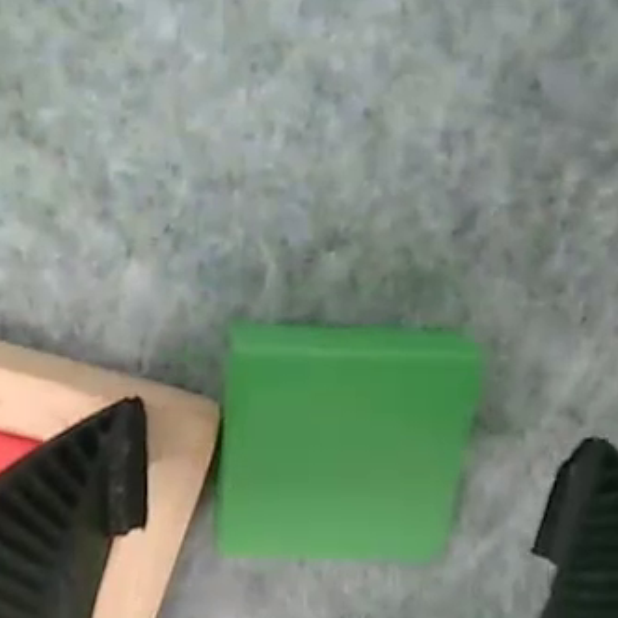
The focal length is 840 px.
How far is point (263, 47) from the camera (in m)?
0.107
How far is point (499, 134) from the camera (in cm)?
11.1
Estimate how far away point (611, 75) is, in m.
0.108
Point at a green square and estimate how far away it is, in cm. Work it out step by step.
Pixel: (347, 419)
Opposite edges: (225, 438), (465, 449)
Apparent span = √((465 - 225)² + (449 - 438)²) = 240 px
Actual span ≈ 3.5 cm
Distance from the camera = focal length · actual span / apparent span = 840 · 3.5 / 240 = 12.2 cm
